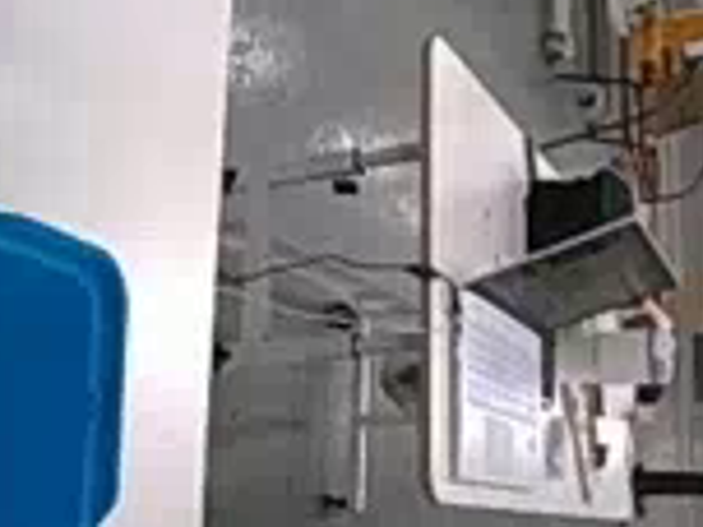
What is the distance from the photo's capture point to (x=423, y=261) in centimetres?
122.4

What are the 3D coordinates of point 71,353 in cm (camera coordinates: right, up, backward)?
(-12.9, -4.2, -46.1)

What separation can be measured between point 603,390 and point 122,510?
1484mm

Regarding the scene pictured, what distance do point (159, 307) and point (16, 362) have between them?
16.2cm

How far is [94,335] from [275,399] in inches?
69.51

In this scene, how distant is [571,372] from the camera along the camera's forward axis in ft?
5.398

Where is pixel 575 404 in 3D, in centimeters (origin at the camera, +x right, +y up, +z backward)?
(38.9, -24.7, -174.0)

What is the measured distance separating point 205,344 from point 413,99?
8.457ft

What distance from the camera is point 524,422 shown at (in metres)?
1.468

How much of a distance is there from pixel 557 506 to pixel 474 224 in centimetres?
53.6

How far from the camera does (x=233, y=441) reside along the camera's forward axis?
2052mm

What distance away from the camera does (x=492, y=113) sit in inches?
59.21

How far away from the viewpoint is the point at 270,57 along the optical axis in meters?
2.381

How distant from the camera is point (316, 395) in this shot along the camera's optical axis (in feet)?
7.805

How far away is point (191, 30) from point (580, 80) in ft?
14.514

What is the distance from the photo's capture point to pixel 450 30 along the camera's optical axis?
137.44 inches

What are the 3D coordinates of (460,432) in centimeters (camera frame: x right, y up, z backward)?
(13.3, -20.8, -122.2)

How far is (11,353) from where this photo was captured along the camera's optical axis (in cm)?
47.1
